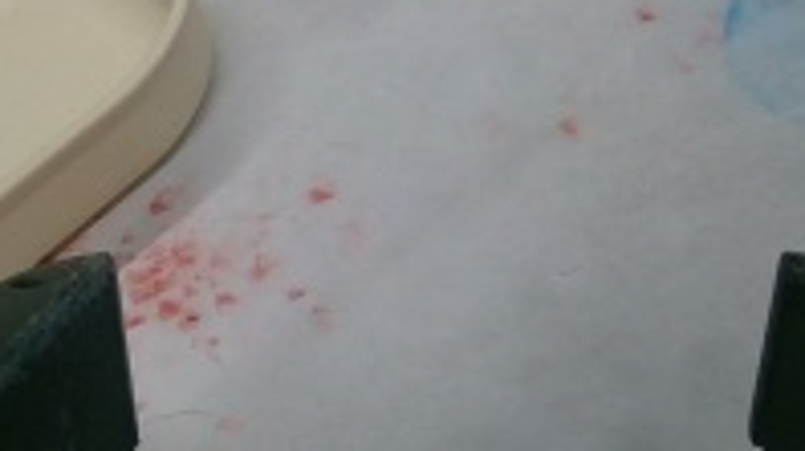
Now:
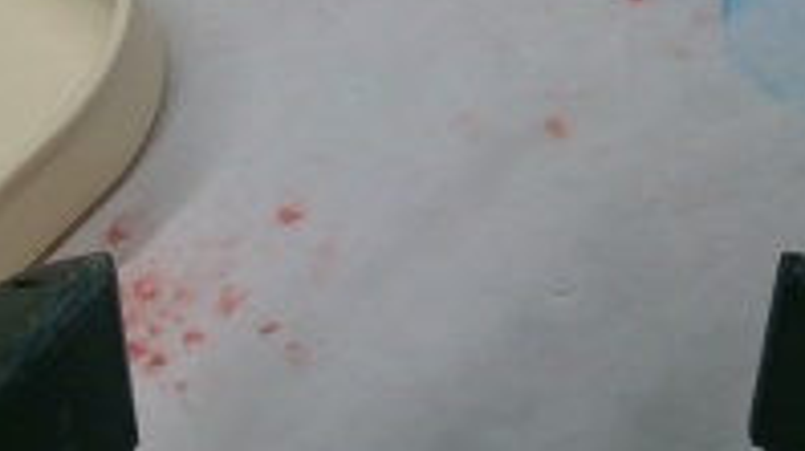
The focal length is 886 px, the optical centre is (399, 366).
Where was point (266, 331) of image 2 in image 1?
[294, 295]
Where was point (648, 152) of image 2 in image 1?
[651, 152]
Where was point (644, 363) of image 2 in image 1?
[639, 335]
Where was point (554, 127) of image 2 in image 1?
[567, 128]
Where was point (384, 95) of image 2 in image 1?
[413, 93]
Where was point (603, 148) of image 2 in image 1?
[611, 147]
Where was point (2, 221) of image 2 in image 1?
[58, 183]
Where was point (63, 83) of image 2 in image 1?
[115, 70]
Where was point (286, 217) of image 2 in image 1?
[317, 196]
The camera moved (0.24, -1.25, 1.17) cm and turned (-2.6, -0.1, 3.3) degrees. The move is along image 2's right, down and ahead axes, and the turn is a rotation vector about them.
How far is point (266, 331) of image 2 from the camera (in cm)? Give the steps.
Same point in image 1: (294, 295)
Lens distortion: small
With the camera's turn undone = (294, 295) rotated by (2.6, 0.1, -3.3) degrees = (290, 261)
Parallax in y = 261 - 331 = -70 px
Pixels from centre = 261 - 366 = -105 px
Depth = (focal length × move down - pixels from centre × move ahead) / parallax = (886 × (-1.25) - (-105) × 1.17) / (-70) = (-1107.5 - (-122.85)) / (-70) = -984.65 / (-70) = 14.1 cm
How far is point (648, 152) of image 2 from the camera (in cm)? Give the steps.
Same point in image 1: (651, 152)
Lens distortion: small
With the camera's turn undone = (651, 152) rotated by (2.6, 0.1, -3.3) degrees = (642, 94)
Parallax in y = 94 - 152 = -58 px
Pixels from centre = 94 - 366 = -272 px
Depth = (focal length × move down - pixels from centre × move ahead) / parallax = (886 × (-1.25) - (-272) × 1.17) / (-58) = (-1107.5 - (-318.24)) / (-58) = -789.26 / (-58) = 13.6 cm
